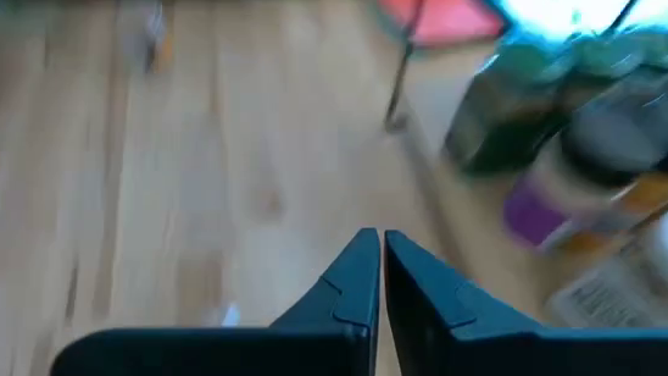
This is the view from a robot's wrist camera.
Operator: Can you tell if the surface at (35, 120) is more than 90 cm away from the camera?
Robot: nope
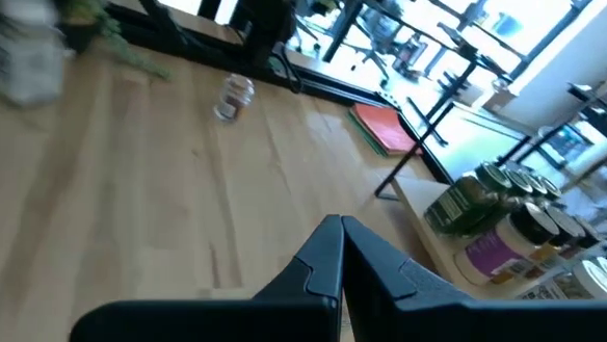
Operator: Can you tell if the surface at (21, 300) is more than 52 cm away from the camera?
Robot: nope
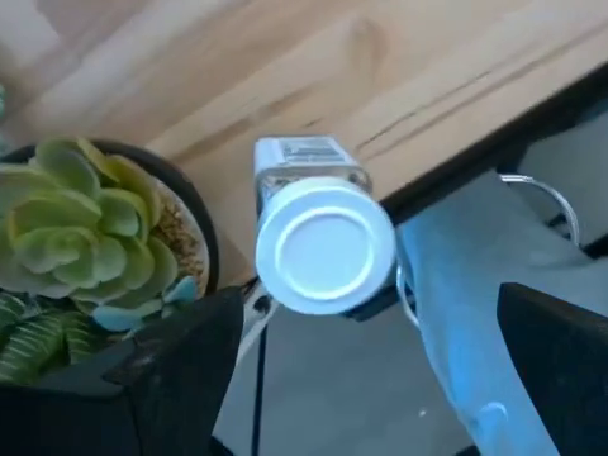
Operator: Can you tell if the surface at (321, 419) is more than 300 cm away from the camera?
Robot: nope
